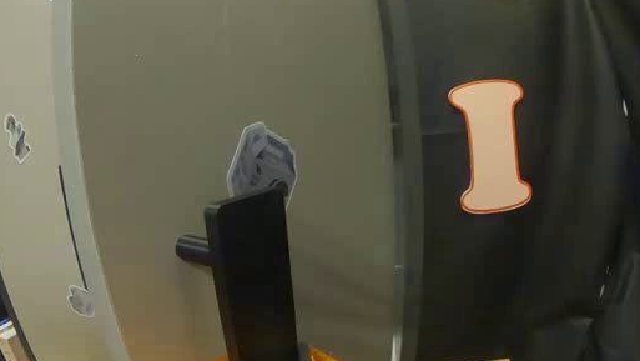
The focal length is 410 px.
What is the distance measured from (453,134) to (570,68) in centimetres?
35.0

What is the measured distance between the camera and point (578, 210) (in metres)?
0.786

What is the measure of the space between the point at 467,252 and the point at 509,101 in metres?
0.393

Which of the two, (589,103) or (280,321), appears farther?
(589,103)

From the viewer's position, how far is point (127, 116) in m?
0.109

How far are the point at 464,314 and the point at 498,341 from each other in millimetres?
135

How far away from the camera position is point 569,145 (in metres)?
0.785

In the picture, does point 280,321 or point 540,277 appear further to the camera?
point 540,277

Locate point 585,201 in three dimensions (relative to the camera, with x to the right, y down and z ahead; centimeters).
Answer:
(61.5, 5.2, 77.9)

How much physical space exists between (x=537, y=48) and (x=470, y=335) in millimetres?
781

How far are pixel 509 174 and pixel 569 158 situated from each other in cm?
15.7

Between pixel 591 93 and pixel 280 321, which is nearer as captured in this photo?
pixel 280 321

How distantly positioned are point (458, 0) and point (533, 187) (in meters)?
0.506

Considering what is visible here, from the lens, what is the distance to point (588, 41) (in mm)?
735

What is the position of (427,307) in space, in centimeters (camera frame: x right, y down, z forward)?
(25.9, 33.7, 88.4)

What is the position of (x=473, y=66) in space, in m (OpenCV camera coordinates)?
(0.345, -0.282, 0.815)

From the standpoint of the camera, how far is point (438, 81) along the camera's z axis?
0.830 meters

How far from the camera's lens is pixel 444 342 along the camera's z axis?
887 millimetres

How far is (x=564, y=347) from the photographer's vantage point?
0.783m

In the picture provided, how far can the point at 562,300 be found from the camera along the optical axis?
80.1 cm

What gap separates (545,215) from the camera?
32.04 inches
